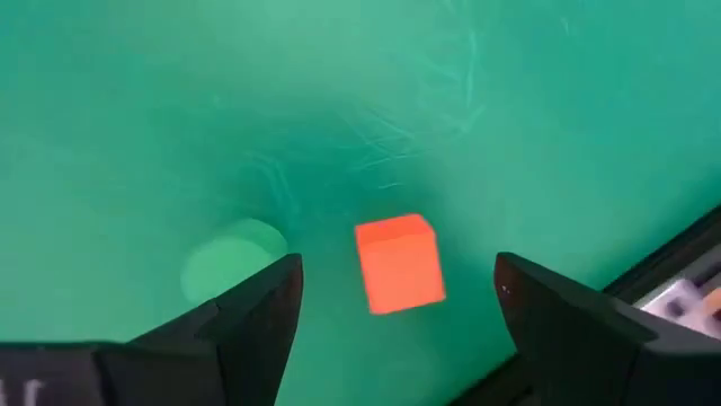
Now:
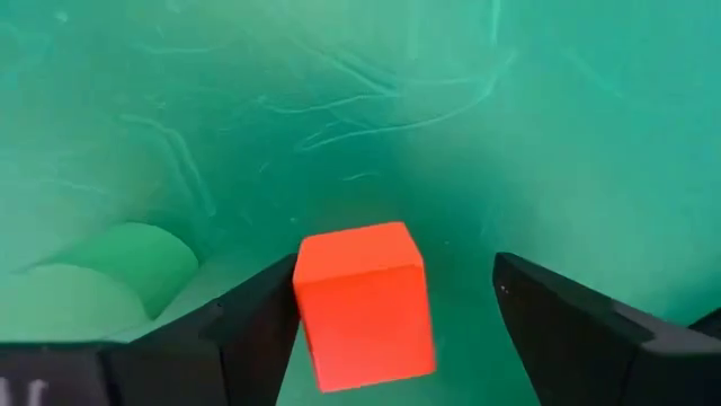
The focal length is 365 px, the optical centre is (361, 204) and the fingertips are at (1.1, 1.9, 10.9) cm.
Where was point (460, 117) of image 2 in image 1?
[450, 147]
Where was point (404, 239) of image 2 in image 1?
[421, 224]
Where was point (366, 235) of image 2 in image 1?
[396, 220]
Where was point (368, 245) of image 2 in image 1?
[398, 225]
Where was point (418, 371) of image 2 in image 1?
[434, 299]
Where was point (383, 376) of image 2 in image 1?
[411, 302]
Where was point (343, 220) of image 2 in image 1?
[380, 213]
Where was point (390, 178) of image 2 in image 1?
[408, 186]
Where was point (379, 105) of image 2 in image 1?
[400, 141]
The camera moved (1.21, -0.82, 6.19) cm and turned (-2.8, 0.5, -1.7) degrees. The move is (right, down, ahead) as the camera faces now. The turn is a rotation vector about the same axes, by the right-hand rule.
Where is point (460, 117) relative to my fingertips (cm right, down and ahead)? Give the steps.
Same point in image 1: (450, 147)
Lens distortion: small
Corrected for the turn = (450, 147) rotated by (2.8, -0.5, 1.7) degrees = (449, 131)
Disparity in y = 131 - 117 = 14 px
Pixels from centre = 131 - 204 = -73 px
Depth = (focal length * move down - pixels from centre * move ahead) / disparity = (365 * (-0.82) - (-73) * 6.19) / 14 = (-299.3 - (-451.87)) / 14 = 152.57 / 14 = 10.9 cm
Right of the camera = (x - centre x) * depth / focal length = (460 - 361) * 10.9 / 365 = 3.0 cm
Down from the camera = (y - centre y) * depth / focal length = (117 - 204) * 10.9 / 365 = -2.6 cm
Offset = (right, down, depth) - fingertips = (3.0, -2.6, 10.9) - (1.1, 1.9, 10.9) = (1.9, -4.5, 0.0) cm
Between the fingers? no
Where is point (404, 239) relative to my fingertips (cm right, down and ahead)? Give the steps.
Same point in image 1: (421, 224)
Lens distortion: small
Corrected for the turn = (421, 224) rotated by (2.8, -0.5, 1.7) degrees = (417, 208)
Disparity in y = 208 - 239 = -31 px
Pixels from centre = 208 - 204 = 4 px
Depth = (focal length * move down - pixels from centre * move ahead) / disparity = (365 * (-0.82) - 4 * 6.19) / (-31) = (-299.3 - 24.76) / (-31) = -324.06 / (-31) = 10.5 cm
Right of the camera = (x - centre x) * depth / focal length = (404 - 361) * 10.5 / 365 = 1.2 cm
Down from the camera = (y - centre y) * depth / focal length = (239 - 204) * 10.5 / 365 = 1.0 cm
Offset = (right, down, depth) - fingertips = (1.2, 1.0, 10.5) - (1.1, 1.9, 10.9) = (0.1, -0.9, -0.4) cm
Between the fingers? yes
